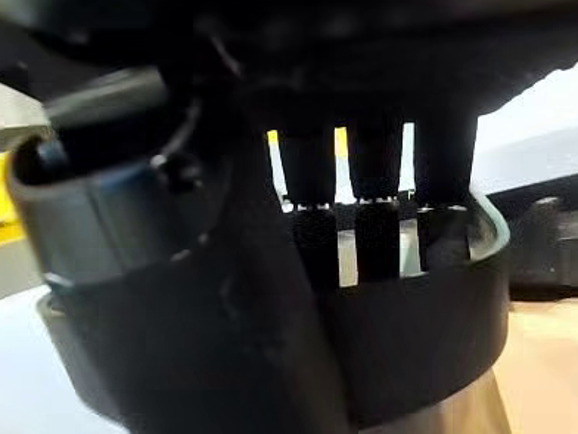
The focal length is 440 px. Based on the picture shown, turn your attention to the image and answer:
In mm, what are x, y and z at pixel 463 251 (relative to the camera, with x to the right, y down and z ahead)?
(42, 8, 103)

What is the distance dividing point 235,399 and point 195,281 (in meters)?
0.020

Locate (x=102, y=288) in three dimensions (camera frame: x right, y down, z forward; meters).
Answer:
(-0.024, 0.009, 0.060)

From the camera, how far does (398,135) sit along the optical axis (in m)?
0.114

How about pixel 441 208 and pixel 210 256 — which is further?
pixel 441 208

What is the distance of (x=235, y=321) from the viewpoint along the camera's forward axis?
6.5 centimetres

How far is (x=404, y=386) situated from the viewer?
0.073m

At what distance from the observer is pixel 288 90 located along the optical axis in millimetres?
66

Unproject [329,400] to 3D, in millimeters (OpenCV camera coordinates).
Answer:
(7, 31, 73)

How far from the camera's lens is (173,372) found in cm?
6.4

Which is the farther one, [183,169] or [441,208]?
[441,208]

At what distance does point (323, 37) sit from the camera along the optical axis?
0.059 metres

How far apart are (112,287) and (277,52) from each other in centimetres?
3.7

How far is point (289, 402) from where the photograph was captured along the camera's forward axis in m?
0.069

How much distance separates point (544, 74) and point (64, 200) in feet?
0.216

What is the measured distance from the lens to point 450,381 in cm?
7.4

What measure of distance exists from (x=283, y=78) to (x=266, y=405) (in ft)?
0.159

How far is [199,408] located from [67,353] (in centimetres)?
2.1

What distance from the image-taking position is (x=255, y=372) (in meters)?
0.067
